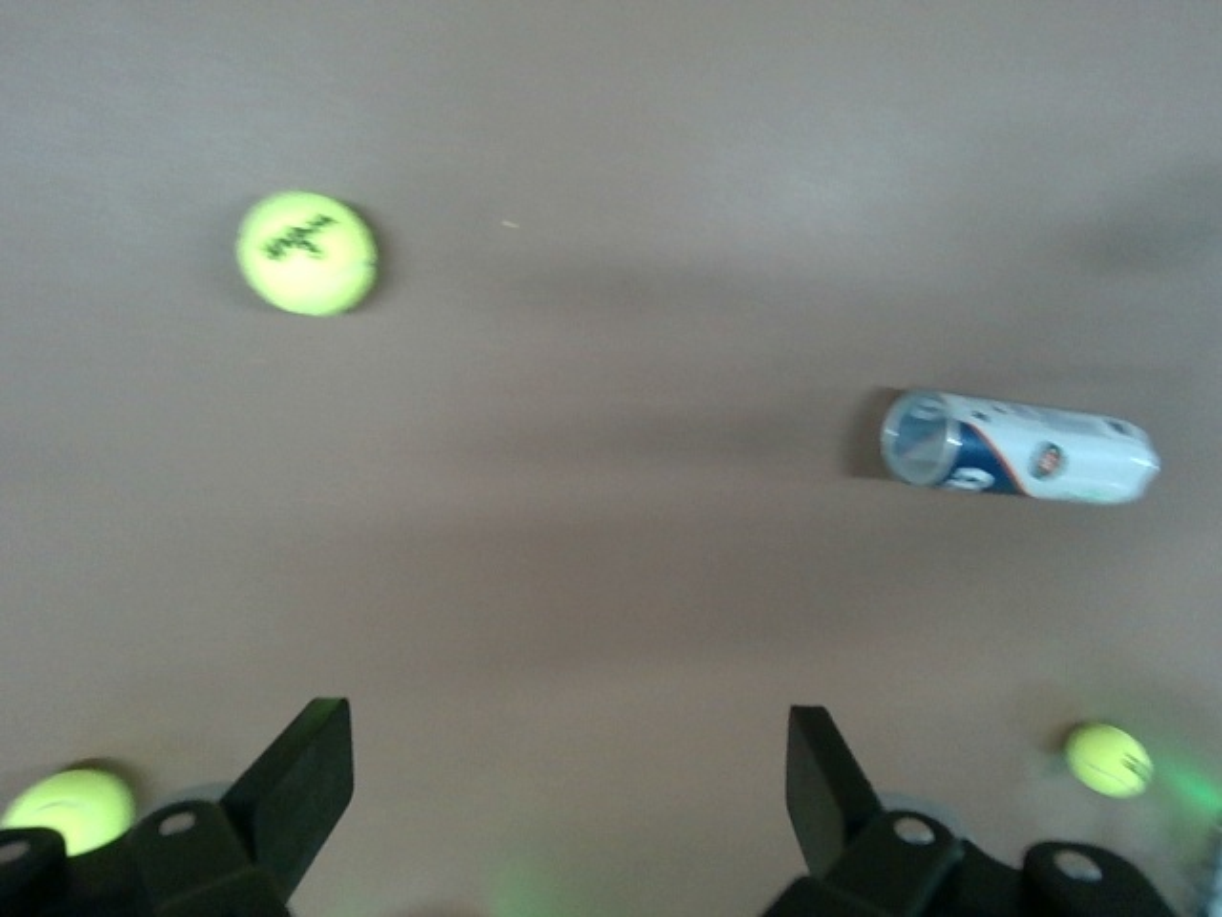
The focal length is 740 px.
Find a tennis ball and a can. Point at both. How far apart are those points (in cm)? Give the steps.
Tennis ball: pixel (308, 253), depth: about 40.1 cm
Can: pixel (948, 440), depth: about 53.9 cm
Gap across the image: about 42.1 cm
Depth gap = 53.9 - 40.1 = 13.8 cm
Distance = sqrt(gap across the image^2 + depth gap^2) = sqrt(42.1^2 + 13.8^2) = 44.3 cm
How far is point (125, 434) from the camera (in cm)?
46.2
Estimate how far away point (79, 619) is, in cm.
48.9
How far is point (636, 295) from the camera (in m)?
0.515
